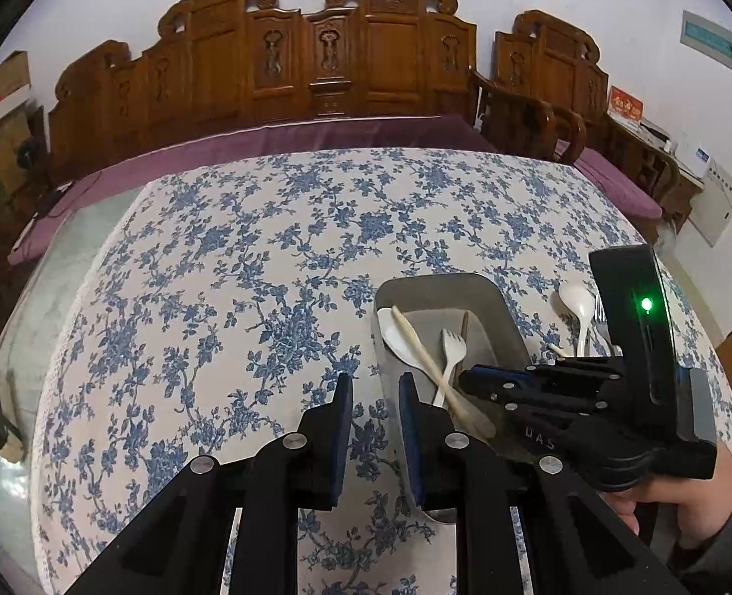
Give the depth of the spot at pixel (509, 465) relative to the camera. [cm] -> 6.6cm
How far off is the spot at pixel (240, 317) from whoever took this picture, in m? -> 0.313m
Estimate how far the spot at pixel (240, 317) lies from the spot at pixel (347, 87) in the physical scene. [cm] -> 108.7cm
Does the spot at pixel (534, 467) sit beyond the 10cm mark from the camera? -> no
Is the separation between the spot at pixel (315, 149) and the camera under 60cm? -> no
